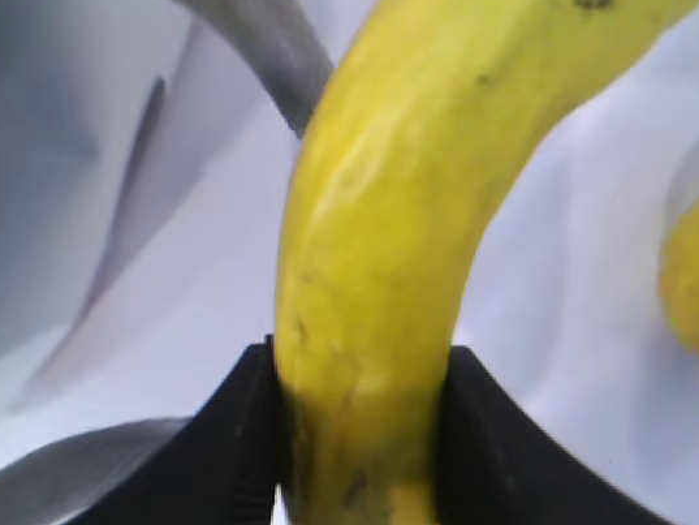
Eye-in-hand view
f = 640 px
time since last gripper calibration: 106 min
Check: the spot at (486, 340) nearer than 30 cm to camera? Yes.
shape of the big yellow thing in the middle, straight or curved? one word Curved
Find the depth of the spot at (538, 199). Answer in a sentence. In this image, the depth of the spot at (538, 199) is roughly 24.3 cm.
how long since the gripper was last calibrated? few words 106 minutes
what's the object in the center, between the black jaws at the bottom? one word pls Banana
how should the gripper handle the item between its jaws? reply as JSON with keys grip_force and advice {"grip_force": "low", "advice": "squeeze gently, it's soft and bruises easily"}
